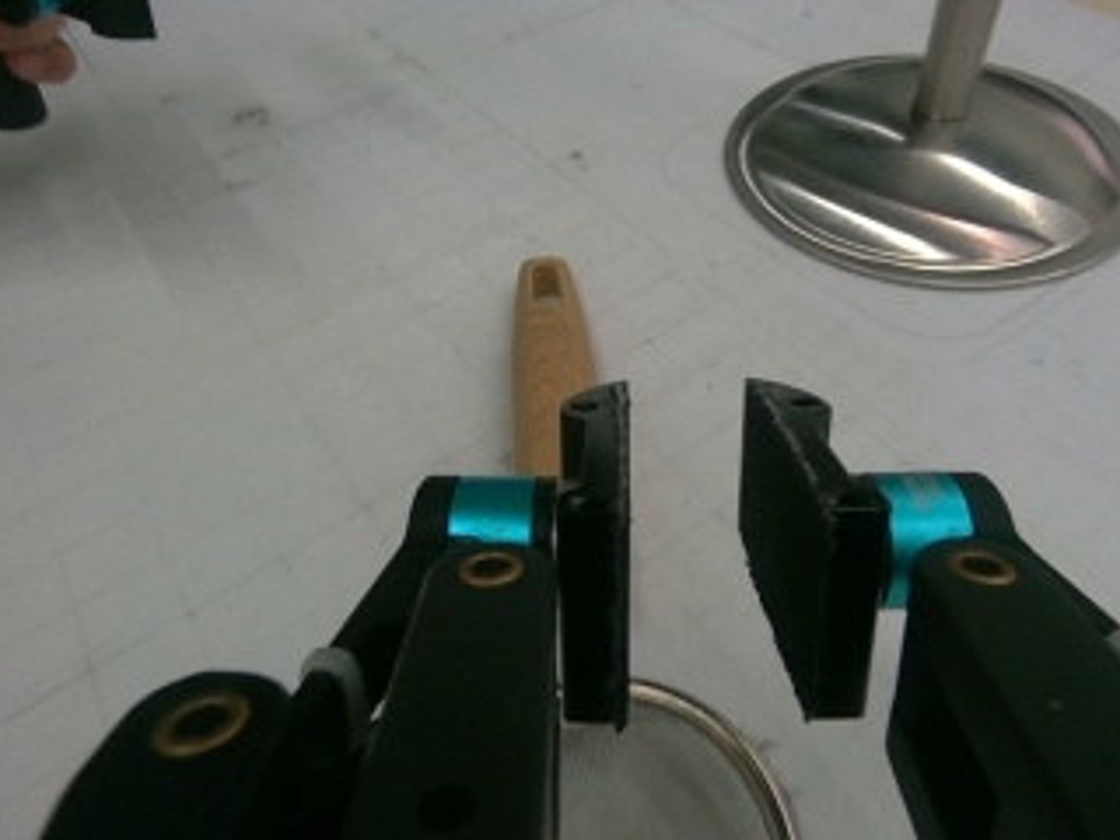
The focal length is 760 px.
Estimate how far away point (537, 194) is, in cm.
28.9
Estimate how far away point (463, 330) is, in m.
0.244
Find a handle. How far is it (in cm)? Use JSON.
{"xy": [547, 351], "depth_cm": 21.0}
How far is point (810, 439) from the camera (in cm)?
8.6
